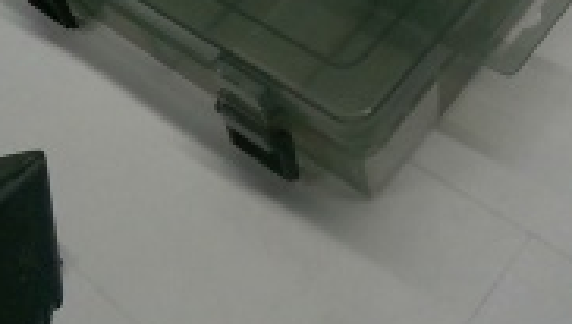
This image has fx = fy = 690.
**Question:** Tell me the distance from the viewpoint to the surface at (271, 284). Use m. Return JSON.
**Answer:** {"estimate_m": 0.209}

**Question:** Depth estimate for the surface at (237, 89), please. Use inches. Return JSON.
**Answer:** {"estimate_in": 7.7}

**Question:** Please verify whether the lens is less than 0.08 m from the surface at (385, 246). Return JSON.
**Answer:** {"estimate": false}

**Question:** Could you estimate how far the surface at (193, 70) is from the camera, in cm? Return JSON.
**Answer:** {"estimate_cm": 23.5}

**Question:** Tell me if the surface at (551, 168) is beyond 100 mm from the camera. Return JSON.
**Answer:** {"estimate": true}

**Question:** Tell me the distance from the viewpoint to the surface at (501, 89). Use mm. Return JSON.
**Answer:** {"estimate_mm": 224}

